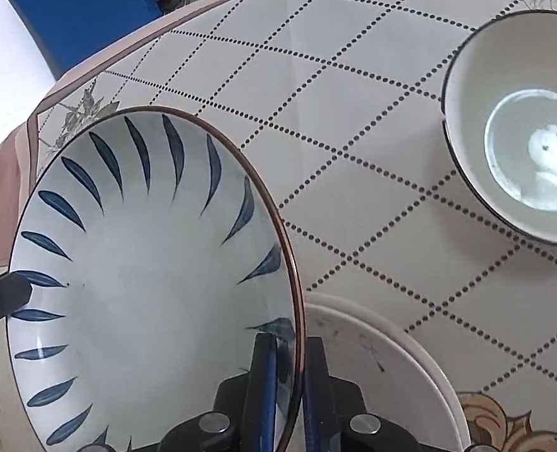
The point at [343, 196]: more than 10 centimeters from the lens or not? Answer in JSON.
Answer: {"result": true}
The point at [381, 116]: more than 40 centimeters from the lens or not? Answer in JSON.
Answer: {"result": false}
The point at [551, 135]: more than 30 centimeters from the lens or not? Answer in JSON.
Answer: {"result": false}
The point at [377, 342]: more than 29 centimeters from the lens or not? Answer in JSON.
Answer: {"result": false}
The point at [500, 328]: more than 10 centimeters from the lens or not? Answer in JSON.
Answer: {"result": true}
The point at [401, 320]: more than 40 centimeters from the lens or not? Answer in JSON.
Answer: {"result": false}
